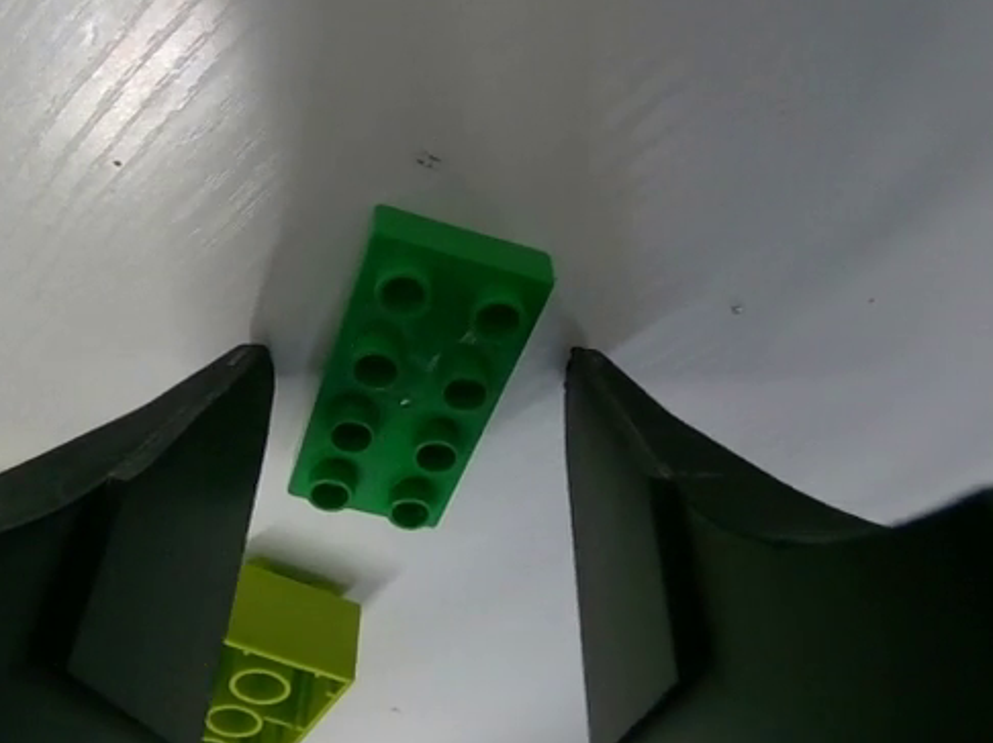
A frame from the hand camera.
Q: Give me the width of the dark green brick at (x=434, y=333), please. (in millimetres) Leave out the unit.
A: 30
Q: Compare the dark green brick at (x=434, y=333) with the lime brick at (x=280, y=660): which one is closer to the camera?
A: dark green brick
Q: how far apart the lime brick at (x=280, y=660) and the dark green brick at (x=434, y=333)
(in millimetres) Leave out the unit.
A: 82
